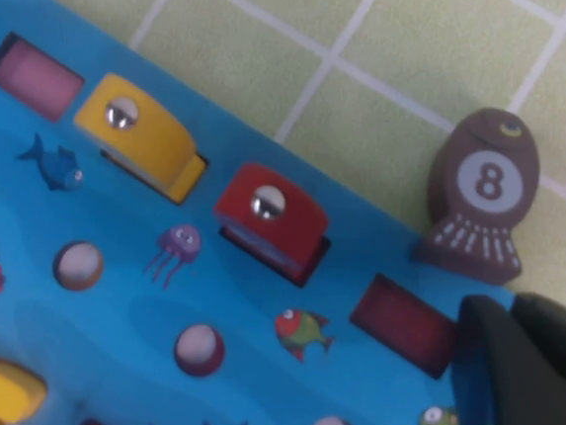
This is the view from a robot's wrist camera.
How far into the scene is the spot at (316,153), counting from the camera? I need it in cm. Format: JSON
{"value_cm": 16}
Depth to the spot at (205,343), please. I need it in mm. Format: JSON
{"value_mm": 147}
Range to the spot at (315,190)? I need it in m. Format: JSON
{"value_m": 0.15}
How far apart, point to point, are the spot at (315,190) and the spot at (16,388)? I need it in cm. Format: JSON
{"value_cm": 9}
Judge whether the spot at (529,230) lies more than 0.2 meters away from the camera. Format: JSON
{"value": false}
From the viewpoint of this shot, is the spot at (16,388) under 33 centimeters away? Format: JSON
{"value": true}
